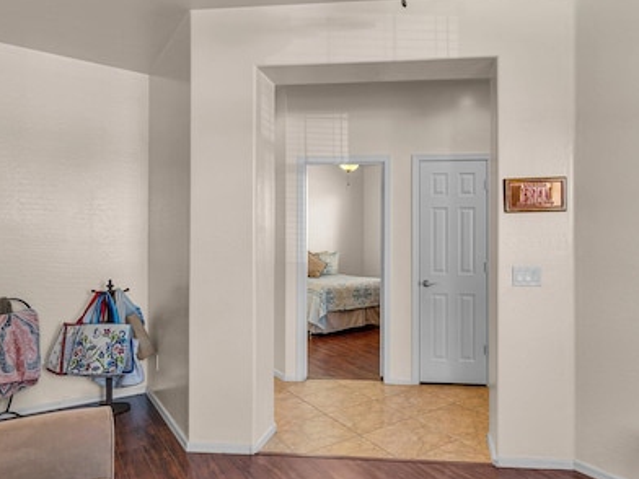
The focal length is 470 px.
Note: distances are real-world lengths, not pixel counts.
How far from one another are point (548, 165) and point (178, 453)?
282 cm

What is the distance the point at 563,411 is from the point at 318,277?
4.56 m

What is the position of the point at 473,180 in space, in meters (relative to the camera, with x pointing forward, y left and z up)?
(4.02, -1.39, 0.54)

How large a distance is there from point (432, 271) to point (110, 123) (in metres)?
2.97

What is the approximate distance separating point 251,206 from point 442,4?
1.65 meters

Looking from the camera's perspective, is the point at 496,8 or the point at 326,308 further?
the point at 326,308

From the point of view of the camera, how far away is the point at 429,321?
13.6ft

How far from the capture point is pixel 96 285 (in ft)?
13.6

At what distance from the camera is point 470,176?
403 centimetres

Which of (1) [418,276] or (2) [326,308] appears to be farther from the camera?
(2) [326,308]

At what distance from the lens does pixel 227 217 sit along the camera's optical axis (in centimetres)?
300

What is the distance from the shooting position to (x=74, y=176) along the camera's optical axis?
405 centimetres

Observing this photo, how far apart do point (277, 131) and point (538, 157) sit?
2.57 metres

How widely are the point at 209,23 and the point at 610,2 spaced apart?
2343 millimetres

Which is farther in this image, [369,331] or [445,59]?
[369,331]

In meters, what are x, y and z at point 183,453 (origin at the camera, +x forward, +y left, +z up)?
(3.07, 0.80, -1.31)

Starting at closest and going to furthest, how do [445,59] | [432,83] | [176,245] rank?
[445,59], [176,245], [432,83]

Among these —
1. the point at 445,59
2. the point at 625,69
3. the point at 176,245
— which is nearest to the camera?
the point at 625,69

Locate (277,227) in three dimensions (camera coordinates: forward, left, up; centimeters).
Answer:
(444, 35, 12)

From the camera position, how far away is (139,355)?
12.1 ft

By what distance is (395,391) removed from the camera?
399 cm

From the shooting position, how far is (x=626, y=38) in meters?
2.20

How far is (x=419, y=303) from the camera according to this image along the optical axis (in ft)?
13.6
